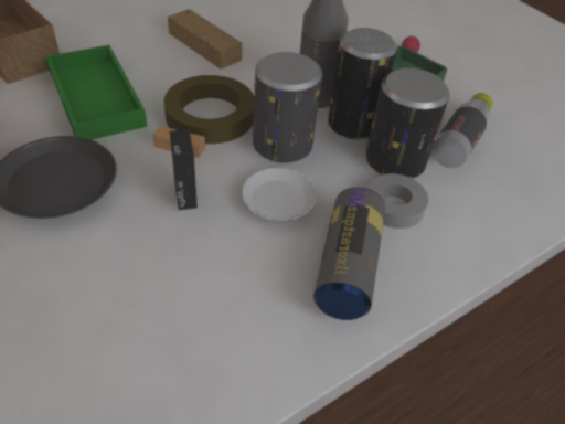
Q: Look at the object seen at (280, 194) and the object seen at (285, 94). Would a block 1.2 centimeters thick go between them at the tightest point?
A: yep
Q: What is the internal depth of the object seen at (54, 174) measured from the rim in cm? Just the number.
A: 1.1
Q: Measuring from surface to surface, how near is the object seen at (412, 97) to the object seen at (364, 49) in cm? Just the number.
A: 1.2
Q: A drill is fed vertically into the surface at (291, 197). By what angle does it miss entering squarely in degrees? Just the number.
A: 0
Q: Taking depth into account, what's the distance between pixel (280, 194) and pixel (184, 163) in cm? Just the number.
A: 12.1
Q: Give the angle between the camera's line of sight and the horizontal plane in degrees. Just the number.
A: 46
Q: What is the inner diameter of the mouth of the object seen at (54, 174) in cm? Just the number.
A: 12.6
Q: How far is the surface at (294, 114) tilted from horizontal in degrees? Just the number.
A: 90
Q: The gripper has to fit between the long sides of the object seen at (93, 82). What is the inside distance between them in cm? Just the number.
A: 7.5
